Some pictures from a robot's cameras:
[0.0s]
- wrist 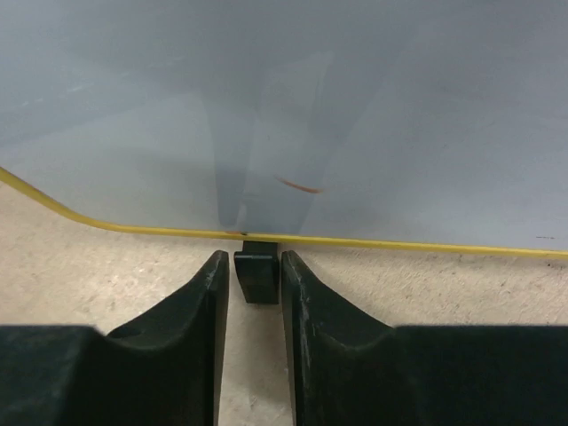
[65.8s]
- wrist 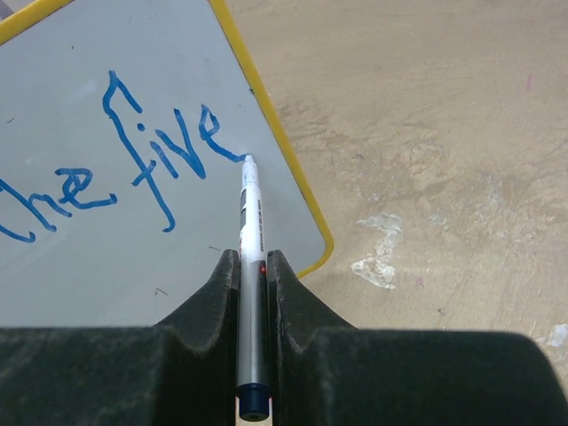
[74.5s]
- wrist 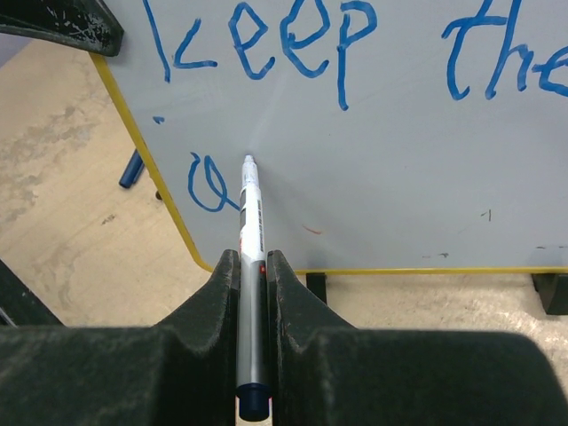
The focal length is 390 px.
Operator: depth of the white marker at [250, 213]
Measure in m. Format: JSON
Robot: {"answer_m": 0.165}
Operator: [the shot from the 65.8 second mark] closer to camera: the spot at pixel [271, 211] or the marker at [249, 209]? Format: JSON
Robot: {"answer": "marker at [249, 209]"}
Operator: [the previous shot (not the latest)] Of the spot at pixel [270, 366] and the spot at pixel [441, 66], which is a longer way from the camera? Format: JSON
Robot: {"answer": "spot at pixel [441, 66]"}
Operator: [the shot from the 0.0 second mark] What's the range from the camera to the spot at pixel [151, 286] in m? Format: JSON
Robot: {"answer_m": 0.162}
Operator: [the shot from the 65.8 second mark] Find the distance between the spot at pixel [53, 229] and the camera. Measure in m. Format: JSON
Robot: {"answer_m": 0.186}
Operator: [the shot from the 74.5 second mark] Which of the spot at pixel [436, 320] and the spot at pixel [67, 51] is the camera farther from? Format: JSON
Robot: {"answer": "spot at pixel [67, 51]"}
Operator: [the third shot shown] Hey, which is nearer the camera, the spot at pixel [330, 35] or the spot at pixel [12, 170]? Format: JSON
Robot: {"answer": "spot at pixel [330, 35]"}
